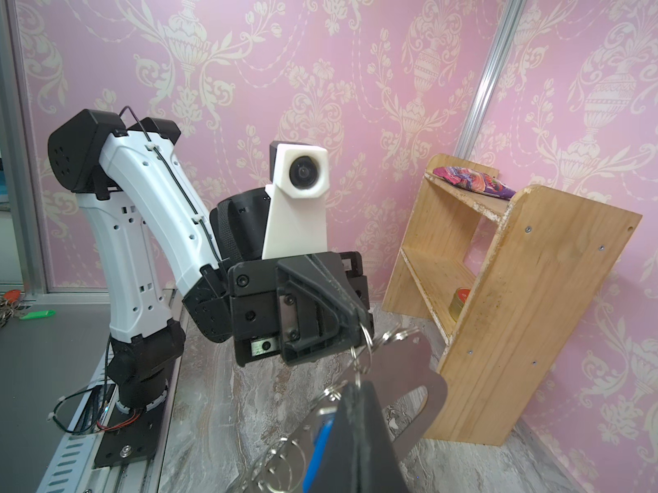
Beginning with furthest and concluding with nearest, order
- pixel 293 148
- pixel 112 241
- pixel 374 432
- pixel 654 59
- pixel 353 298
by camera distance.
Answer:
pixel 654 59 → pixel 112 241 → pixel 293 148 → pixel 353 298 → pixel 374 432

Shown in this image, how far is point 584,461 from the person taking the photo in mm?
516

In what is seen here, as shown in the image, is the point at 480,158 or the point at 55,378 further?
the point at 480,158

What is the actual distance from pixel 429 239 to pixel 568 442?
52.2 cm

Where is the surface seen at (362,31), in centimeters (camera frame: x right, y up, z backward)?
(8.2, 48.1, -64.6)

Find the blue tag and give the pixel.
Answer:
(320, 440)

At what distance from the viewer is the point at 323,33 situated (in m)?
0.630

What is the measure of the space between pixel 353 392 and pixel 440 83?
2.855 ft

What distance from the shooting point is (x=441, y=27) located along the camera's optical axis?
2.246ft

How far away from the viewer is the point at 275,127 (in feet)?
2.258

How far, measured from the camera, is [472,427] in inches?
20.55

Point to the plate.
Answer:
(409, 374)

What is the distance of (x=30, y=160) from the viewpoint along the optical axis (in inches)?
23.15

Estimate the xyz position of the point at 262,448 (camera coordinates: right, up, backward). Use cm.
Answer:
(-10.4, -30.8, -47.4)

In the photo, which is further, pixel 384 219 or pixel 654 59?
pixel 384 219

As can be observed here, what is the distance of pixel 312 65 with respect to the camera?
0.652m

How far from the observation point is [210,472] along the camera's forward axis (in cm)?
43.4

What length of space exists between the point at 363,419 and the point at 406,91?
0.818 m

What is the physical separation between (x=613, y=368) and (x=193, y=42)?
101.8cm
